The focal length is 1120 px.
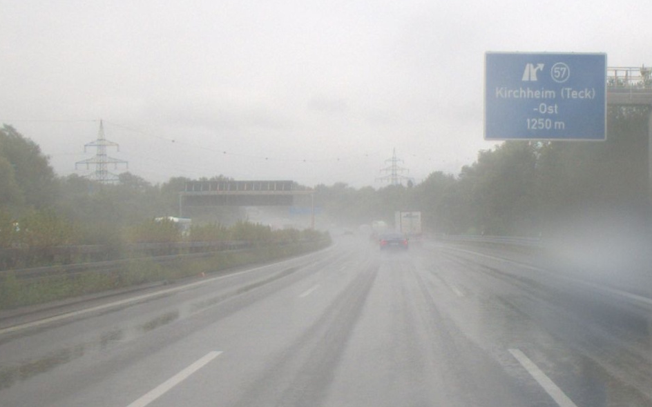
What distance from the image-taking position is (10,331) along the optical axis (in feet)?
59.0

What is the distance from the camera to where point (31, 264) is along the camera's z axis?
24362 millimetres

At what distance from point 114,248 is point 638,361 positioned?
89.3 ft

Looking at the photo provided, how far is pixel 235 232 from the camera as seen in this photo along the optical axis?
58.7 m

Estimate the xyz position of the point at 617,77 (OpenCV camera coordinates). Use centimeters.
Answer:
(1297, -537, 4878)

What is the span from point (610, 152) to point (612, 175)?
98cm

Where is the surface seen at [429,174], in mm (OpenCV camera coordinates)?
(4628, -1262, 49868)

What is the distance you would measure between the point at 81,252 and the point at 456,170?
2594cm

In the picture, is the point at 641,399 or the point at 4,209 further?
the point at 641,399

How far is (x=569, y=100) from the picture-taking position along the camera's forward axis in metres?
49.2

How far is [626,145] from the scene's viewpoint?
160 feet

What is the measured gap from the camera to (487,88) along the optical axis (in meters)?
49.4

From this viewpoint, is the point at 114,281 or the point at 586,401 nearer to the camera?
the point at 114,281

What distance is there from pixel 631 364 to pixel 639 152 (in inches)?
355

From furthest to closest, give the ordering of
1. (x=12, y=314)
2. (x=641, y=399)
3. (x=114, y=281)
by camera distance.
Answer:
(x=641, y=399) > (x=114, y=281) > (x=12, y=314)

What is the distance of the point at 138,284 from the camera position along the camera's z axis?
31.3 m

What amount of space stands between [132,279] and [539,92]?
2459cm

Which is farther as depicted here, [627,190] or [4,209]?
[627,190]

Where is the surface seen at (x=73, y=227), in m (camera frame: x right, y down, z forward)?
(-5.79, 0.54, 26.38)

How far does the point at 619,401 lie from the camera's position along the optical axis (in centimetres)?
4865

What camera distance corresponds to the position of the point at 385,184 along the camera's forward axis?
165 feet

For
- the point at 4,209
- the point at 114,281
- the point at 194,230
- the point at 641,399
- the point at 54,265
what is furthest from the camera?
the point at 641,399

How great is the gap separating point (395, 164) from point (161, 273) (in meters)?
18.1
